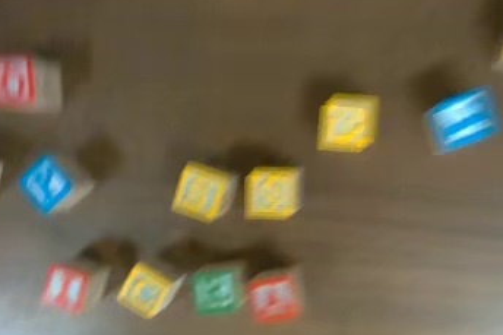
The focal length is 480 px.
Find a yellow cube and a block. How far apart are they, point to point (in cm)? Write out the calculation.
Yellow cube: at (274, 183), depth ≈ 32.3 cm
Block: at (351, 110), depth ≈ 31.3 cm
Offset across the image ≈ 7.1 cm
Depth offset = 32.3 - 31.3 = 1.0 cm
Total distance = sqrt(offset across the image^2 + depth offset^2) = sqrt(7.1^2 + 1.0^2) = 7.2 cm
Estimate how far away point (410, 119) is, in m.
0.340
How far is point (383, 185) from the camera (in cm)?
34.7
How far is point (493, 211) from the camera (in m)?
0.343
